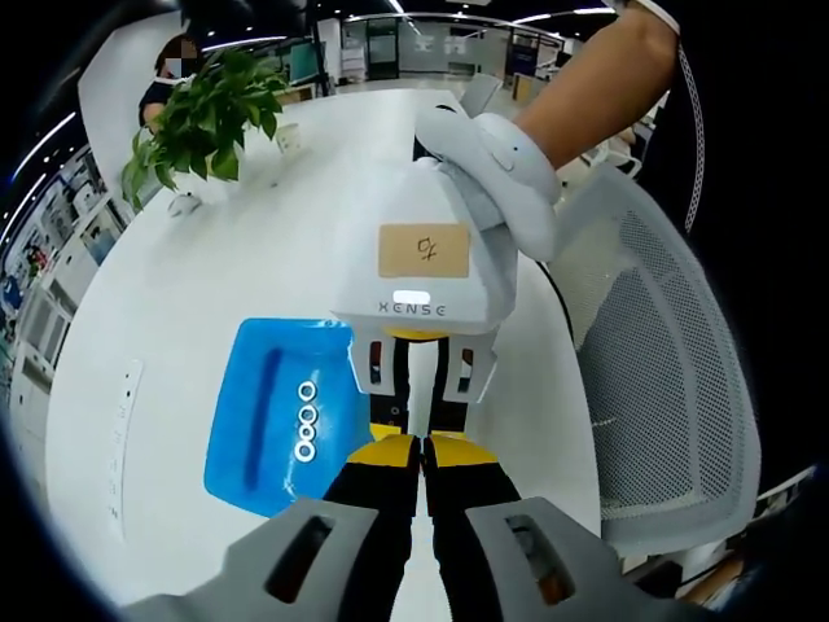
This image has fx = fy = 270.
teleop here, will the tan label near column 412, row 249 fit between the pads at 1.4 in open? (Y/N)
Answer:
Y
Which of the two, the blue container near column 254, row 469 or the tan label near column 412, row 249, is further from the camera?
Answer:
blue container
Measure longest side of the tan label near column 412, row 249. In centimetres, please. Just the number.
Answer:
2.5
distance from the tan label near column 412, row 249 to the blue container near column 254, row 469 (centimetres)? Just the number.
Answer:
24.7
